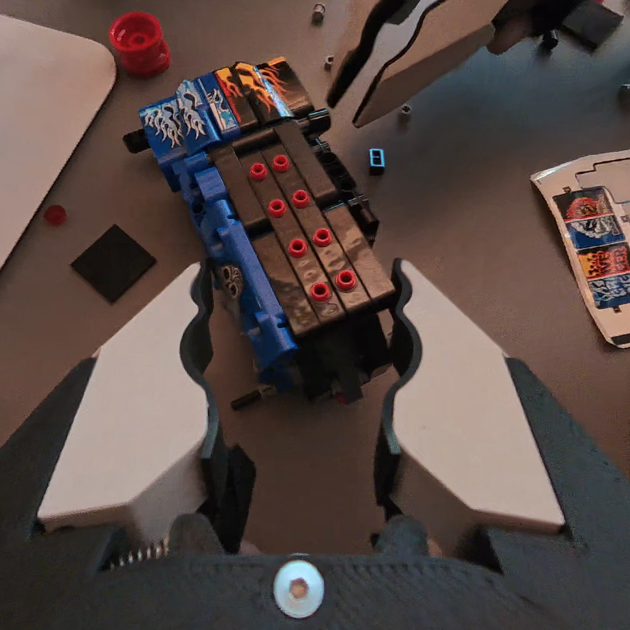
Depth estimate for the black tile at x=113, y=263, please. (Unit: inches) 8.3
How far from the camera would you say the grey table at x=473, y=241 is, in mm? 223
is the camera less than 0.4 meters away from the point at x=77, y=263 Yes
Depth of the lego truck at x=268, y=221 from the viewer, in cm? 13.3
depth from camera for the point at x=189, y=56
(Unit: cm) 25.4
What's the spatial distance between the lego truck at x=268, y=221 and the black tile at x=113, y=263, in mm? 120
